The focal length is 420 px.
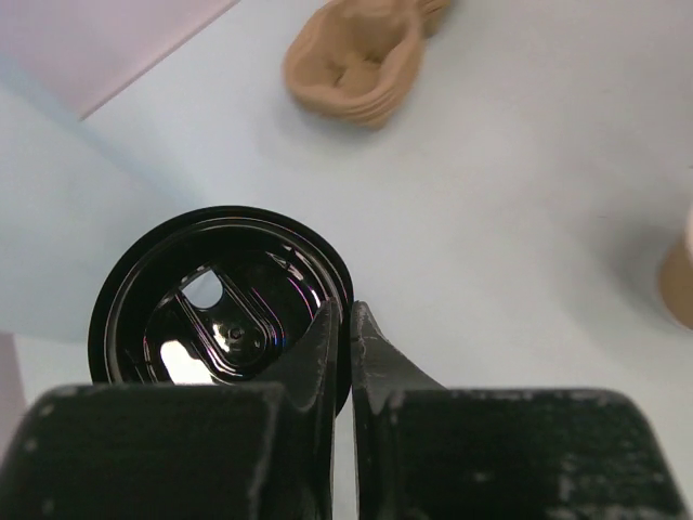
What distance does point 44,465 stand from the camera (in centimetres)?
3.1

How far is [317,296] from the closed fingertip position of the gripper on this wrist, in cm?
1.5

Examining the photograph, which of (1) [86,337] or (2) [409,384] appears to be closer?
(2) [409,384]

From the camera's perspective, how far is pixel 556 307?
0.290 meters

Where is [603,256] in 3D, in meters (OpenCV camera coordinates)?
(0.176, -0.005, 0.291)

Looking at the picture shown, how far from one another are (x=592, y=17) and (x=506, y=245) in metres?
0.215

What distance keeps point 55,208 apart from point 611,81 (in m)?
0.389

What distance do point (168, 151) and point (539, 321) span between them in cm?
39.4

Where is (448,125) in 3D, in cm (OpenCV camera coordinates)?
(8.4, -11.7, 35.8)

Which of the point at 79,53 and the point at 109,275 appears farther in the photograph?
the point at 79,53

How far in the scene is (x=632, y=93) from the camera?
321 mm

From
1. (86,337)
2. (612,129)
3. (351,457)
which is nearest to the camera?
(86,337)

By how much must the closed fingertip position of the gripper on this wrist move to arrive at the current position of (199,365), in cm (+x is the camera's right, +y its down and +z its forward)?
(-5.4, 2.0, 0.6)

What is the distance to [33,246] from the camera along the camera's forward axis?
0.687 feet

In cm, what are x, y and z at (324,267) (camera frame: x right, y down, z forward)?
(-0.9, 0.1, 15.3)

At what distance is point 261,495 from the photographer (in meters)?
0.033

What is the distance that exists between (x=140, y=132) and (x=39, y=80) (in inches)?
5.32

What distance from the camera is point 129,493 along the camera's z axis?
1.17 inches

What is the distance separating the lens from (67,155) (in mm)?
202

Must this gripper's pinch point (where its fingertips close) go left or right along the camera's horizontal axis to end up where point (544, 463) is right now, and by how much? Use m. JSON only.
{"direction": "right", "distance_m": 0.016}

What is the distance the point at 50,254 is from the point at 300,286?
0.148m

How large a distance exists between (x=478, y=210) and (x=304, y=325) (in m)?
0.214

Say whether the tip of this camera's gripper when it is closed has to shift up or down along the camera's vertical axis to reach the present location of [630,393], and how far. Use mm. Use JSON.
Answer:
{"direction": "down", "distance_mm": 64}

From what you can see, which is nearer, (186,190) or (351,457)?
(351,457)

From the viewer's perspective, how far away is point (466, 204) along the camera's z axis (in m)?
0.332

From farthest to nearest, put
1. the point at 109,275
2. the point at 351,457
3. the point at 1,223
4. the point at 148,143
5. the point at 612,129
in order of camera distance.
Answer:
1. the point at 148,143
2. the point at 612,129
3. the point at 351,457
4. the point at 1,223
5. the point at 109,275

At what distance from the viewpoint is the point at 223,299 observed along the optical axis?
162mm
